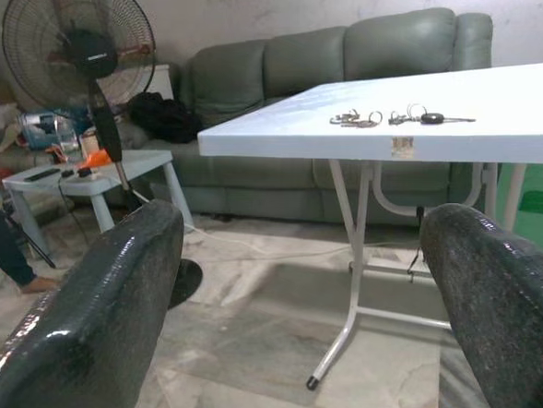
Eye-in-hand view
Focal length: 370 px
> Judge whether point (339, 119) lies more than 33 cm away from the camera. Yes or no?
Yes.
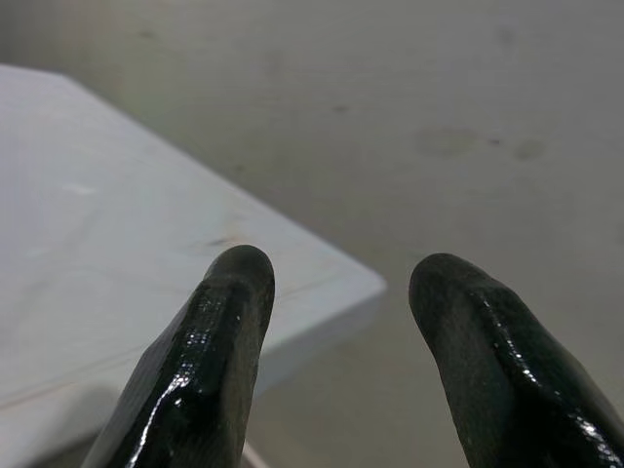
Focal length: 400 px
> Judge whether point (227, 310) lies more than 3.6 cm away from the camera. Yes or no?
Yes.
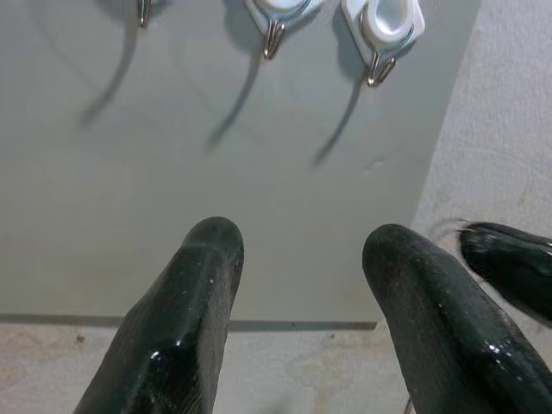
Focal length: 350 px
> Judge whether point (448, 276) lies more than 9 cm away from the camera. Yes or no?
No.
